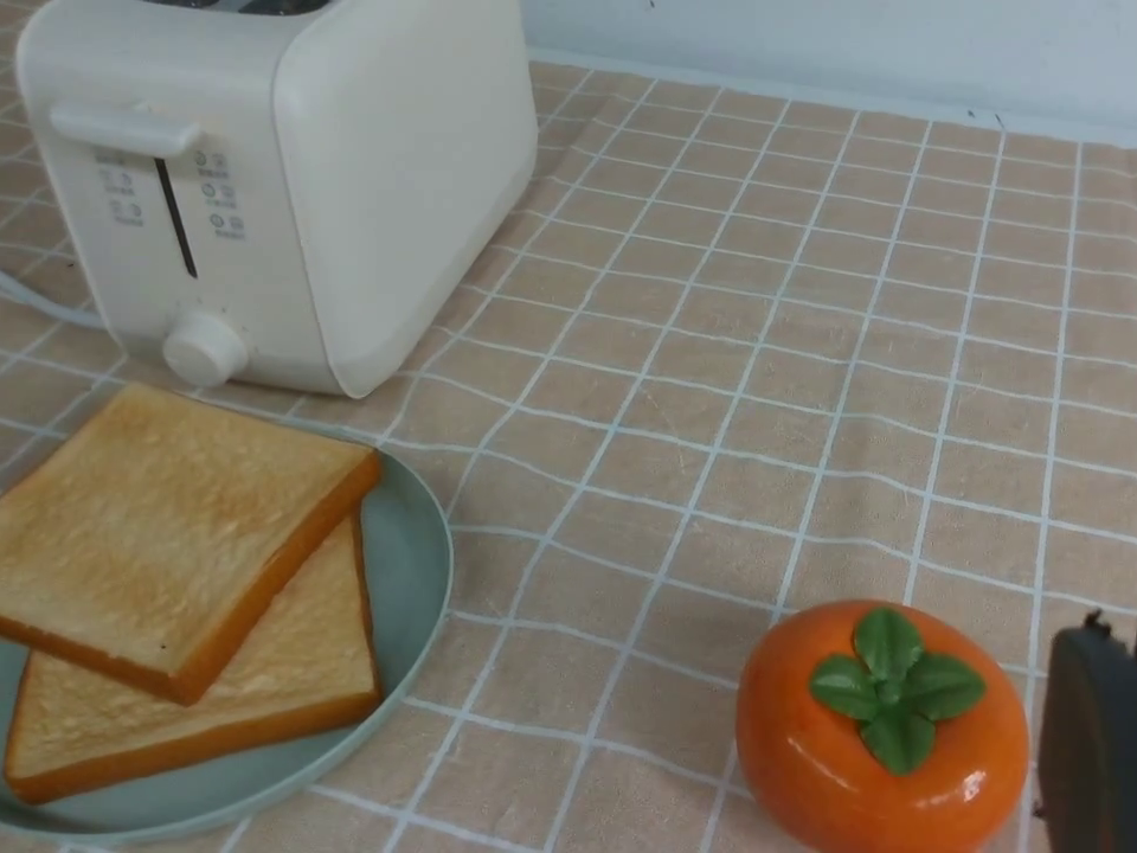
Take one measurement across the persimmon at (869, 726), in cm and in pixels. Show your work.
Physical size ≈ 8.7 cm
Endpoints: (737, 726), (1026, 726)
Size in pixels = 1026 - 737 = 289 px
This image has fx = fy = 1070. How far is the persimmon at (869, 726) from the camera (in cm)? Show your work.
Depth = focal length · physical size / size in pixels = 1070 · 8.7 / 289 = 32.2 cm
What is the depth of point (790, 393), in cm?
51.9
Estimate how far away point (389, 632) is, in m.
0.403
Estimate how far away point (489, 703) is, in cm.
38.9
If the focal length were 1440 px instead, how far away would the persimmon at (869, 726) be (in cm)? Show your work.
Depth = focal length · physical size / size in pixels = 1440 · 8.7 / 289 = 43.3 cm
